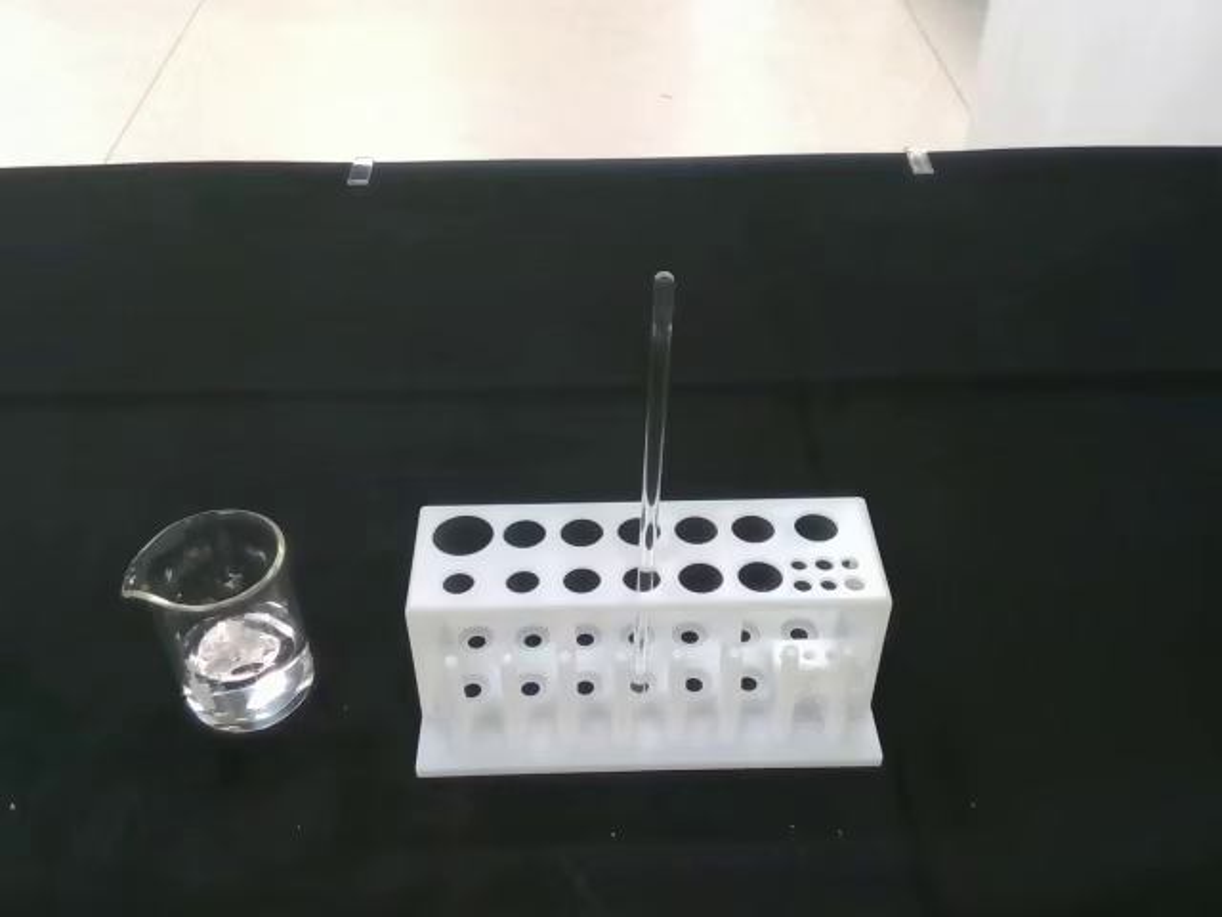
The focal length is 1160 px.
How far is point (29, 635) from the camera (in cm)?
64.4
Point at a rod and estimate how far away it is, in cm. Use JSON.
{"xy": [663, 285], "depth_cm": 46.4}
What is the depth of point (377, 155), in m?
2.607
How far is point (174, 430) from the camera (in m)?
0.775
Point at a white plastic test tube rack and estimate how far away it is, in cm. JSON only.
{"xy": [770, 602], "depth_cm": 54.6}
